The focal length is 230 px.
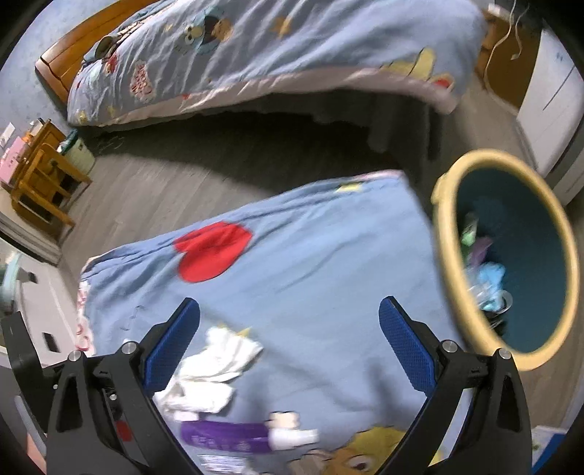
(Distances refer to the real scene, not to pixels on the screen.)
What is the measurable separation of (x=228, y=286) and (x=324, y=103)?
1.177ft

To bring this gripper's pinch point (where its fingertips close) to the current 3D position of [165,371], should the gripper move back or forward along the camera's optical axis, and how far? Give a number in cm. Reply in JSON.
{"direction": "back", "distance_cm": 6.3}

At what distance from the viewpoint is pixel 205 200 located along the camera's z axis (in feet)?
1.91

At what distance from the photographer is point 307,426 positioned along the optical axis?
0.484 feet

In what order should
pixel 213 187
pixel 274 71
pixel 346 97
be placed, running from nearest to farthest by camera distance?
pixel 274 71 < pixel 346 97 < pixel 213 187

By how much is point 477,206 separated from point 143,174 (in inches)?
39.50

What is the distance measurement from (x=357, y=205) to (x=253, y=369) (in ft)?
0.62

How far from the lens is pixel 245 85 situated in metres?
0.34

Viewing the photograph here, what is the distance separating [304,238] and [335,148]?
17.47 inches

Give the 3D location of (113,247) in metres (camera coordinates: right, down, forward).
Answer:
(-0.610, 0.027, 0.604)

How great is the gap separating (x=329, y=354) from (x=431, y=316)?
97mm

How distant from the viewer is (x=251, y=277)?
0.704 ft

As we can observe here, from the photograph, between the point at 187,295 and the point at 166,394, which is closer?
the point at 166,394

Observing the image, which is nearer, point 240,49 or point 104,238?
point 240,49

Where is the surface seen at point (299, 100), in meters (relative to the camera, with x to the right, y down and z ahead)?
(0.020, -0.276, 0.385)

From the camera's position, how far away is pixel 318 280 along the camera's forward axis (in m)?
0.20

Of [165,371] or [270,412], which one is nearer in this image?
[165,371]

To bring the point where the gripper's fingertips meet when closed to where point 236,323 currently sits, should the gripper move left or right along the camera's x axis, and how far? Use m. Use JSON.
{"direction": "left", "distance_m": 0.051}

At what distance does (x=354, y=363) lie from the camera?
0.539 ft

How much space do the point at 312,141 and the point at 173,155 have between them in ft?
1.68

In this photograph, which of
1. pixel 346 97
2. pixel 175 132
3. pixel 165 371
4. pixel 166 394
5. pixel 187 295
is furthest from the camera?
pixel 175 132

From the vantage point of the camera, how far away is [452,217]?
0.548ft

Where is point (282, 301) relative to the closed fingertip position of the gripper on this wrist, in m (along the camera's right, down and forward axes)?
(-0.007, 0.020, 0.071)

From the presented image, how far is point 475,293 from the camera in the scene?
0.804ft

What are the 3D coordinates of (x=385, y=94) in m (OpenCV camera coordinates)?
(0.158, -0.236, 0.287)

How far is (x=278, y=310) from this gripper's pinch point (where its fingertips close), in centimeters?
7.4

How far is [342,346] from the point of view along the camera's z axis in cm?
17.3
